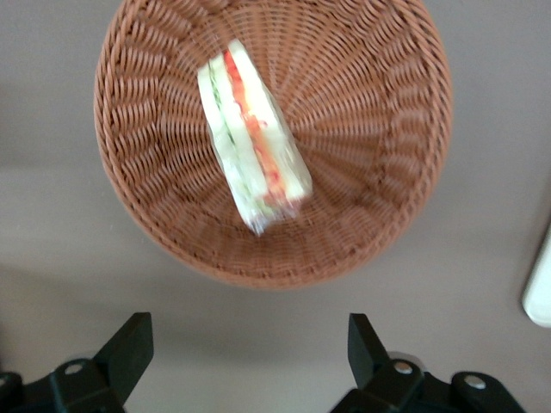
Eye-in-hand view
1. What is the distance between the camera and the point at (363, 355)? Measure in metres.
Roughly 0.119 m
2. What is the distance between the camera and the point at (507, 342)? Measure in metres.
Roughly 0.415 m
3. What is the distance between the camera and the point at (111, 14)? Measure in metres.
Roughly 0.291 m
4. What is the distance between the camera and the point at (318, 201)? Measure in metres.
Roughly 0.337 m
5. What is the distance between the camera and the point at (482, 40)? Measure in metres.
Roughly 0.297 m
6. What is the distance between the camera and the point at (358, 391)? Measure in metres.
Roughly 0.087 m
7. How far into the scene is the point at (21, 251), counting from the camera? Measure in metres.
Roughly 0.373 m
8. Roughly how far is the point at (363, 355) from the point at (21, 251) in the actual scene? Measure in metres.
Roughly 0.408 m
